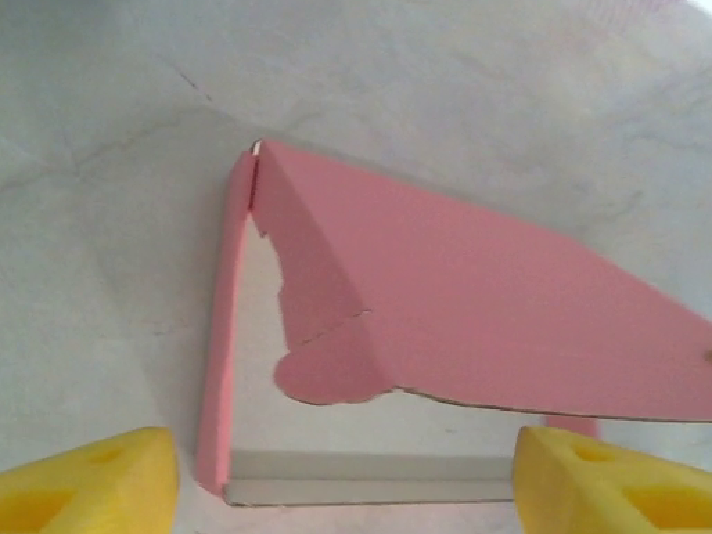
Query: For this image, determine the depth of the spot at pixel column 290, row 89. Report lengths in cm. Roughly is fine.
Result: 27 centimeters from the camera.
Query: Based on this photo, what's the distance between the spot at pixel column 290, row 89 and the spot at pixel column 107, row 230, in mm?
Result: Around 118 millimeters.
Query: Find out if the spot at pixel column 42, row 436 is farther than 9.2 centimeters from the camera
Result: Yep.
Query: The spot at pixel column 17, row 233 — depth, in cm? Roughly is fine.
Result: It's about 19 centimeters away.
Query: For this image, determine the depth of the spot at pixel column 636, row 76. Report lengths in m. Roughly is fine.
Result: 0.47 meters, roughly.
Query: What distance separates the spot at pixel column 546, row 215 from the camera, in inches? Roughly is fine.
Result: It's about 14 inches away.
